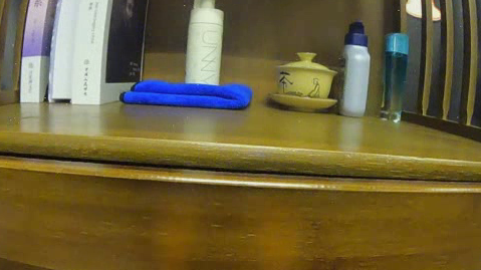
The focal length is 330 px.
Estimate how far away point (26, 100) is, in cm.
33.5
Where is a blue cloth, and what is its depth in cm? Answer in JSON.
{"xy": [151, 92], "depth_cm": 34.1}
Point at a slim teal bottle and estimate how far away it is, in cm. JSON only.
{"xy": [397, 39], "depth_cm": 36.7}
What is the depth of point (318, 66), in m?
0.365
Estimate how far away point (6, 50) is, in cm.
29.4
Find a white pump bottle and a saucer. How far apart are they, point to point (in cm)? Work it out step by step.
White pump bottle: at (204, 17), depth: about 35.4 cm
Saucer: at (298, 102), depth: about 37.3 cm
Offset in the image plane: about 16.2 cm
Depth offset = 37.3 - 35.4 = 1.9 cm
Straight-line distance = sqrt(offset in the image plane^2 + depth offset^2) = sqrt(16.2^2 + 1.9^2) = 16.3 cm
